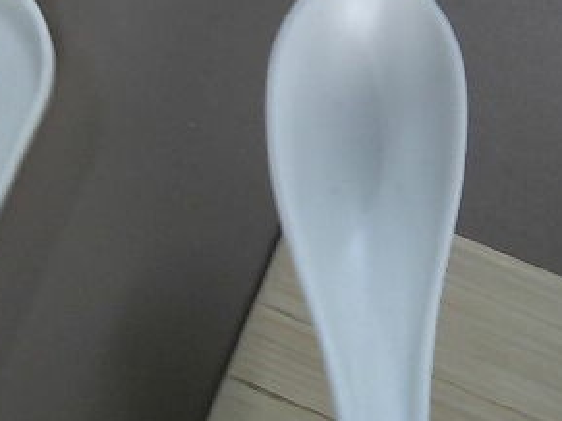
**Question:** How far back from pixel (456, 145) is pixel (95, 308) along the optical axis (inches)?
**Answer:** 4.6 in farther.

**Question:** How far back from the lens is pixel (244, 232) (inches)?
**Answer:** The camera is 11.1 in from pixel (244, 232).

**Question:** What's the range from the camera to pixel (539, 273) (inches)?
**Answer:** The camera is 10.2 in from pixel (539, 273).

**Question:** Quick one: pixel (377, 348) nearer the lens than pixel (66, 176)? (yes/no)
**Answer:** Yes.

